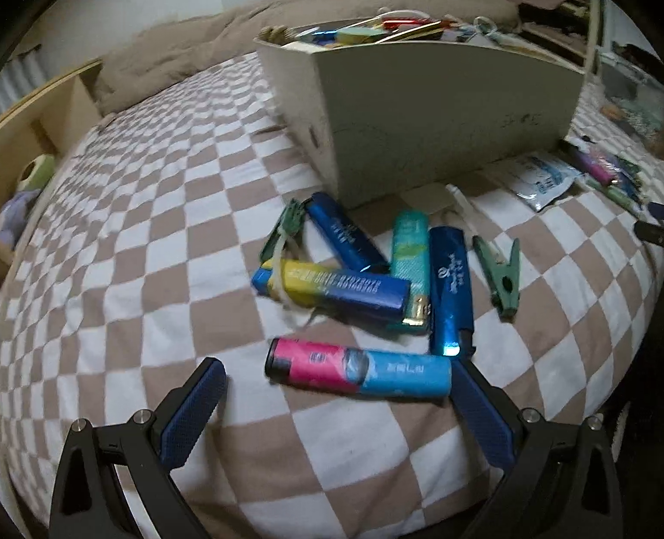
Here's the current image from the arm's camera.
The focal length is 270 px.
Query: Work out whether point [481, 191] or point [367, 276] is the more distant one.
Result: point [481, 191]
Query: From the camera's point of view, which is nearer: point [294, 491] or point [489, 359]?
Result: point [294, 491]
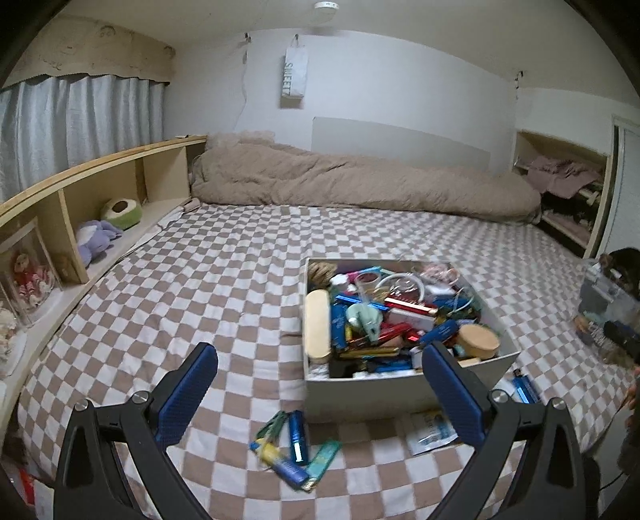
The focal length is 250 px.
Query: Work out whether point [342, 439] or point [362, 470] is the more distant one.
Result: point [342, 439]
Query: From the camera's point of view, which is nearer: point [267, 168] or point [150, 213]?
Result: point [150, 213]
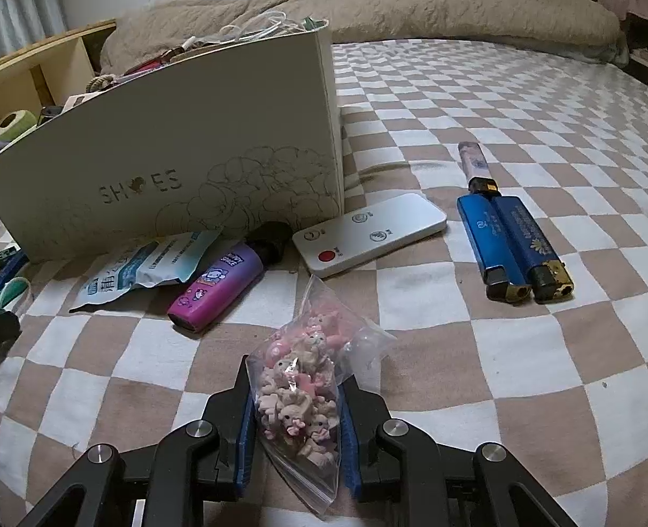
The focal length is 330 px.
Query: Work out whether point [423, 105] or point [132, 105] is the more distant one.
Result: point [423, 105]
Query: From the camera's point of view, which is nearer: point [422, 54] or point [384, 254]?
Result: point [384, 254]
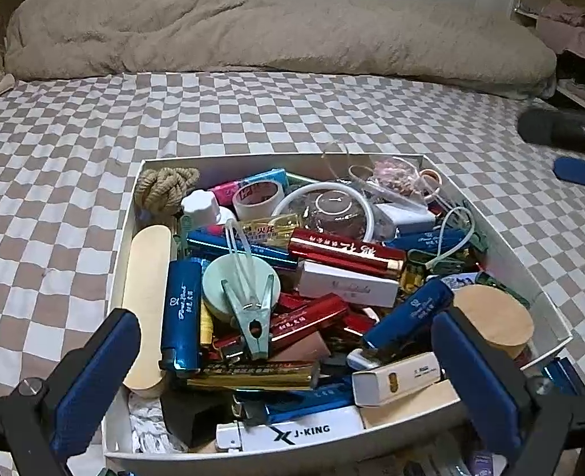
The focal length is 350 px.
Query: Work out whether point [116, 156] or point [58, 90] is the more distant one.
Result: point [58, 90]
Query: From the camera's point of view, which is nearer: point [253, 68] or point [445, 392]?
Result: point [445, 392]
